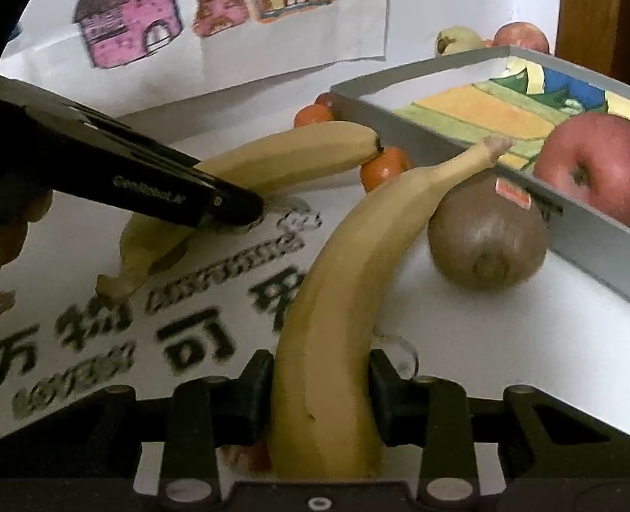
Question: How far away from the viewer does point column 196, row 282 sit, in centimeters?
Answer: Approximately 22.0cm

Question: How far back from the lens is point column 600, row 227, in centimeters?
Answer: Approximately 17.7cm

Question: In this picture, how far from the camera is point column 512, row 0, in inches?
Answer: Approximately 18.3in

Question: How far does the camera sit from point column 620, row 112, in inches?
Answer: Approximately 13.3in

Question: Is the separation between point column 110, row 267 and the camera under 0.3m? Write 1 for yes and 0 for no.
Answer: 1

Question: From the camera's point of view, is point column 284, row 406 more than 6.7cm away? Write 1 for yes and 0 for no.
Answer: 1

